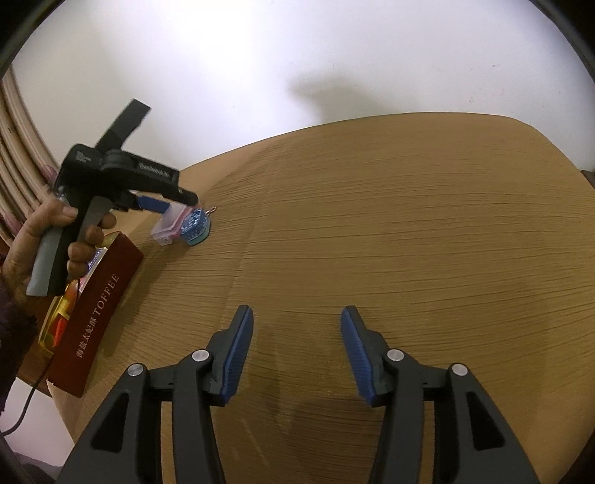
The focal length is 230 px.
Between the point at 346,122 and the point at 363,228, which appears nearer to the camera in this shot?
the point at 363,228

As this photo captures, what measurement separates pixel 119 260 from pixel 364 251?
30.2 cm

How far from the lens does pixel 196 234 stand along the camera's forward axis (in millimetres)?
270

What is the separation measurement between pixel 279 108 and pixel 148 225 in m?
0.336

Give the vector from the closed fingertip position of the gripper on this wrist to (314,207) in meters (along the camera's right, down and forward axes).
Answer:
(0.019, -0.085, 0.122)

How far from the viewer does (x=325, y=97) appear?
1.126 feet

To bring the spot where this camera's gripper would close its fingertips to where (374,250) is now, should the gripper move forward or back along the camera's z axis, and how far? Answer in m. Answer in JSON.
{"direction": "forward", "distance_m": 0.056}

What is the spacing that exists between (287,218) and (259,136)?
0.907 feet

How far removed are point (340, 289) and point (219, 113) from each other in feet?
1.420

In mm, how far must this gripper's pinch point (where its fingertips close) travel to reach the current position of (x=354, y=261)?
78

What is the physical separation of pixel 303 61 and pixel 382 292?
382mm

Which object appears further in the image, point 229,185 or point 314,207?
point 229,185

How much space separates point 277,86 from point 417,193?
0.317 metres

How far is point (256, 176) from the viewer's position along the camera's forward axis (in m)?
0.351

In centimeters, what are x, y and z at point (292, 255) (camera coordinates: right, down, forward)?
(-0.3, 0.4, 21.2)

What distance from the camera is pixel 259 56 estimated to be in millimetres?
293

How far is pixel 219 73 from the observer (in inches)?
12.79

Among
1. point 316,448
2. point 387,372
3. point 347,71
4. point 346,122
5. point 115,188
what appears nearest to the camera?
point 387,372

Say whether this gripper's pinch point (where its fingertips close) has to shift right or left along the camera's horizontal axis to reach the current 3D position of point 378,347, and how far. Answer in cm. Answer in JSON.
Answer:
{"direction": "right", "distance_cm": 3.5}

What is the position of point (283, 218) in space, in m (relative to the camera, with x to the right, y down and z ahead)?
(-0.014, -0.037, 0.259)

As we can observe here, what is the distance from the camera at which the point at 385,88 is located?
30.1cm

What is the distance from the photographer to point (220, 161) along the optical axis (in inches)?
17.80

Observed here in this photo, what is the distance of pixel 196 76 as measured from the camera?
0.329m

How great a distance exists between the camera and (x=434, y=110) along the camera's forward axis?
0.989 ft

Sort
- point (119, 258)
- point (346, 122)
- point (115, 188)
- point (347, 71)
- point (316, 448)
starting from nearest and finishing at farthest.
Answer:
1. point (316, 448)
2. point (115, 188)
3. point (119, 258)
4. point (347, 71)
5. point (346, 122)

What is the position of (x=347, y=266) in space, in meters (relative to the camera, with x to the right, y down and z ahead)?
(0.042, 0.012, 0.185)

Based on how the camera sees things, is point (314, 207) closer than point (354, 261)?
No
